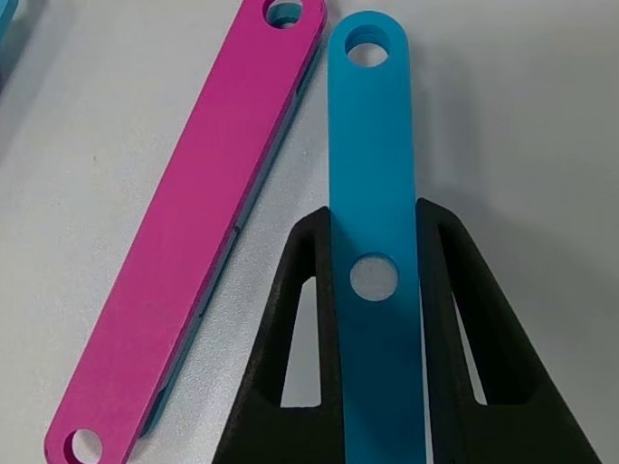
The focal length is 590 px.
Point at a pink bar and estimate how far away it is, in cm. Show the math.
Location: (180, 244)
Opposite edges: (145, 212), (225, 248)
Apparent size = sqrt((225 - 145)^2 + (248 - 212)^2) = 88 px
Physical size ≈ 2.1 cm
Depth = focal length * physical size / apparent size = 590 * 2.1 / 88 = 14.1 cm
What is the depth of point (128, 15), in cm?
15.3
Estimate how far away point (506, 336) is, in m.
0.097
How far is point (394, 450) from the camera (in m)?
0.122
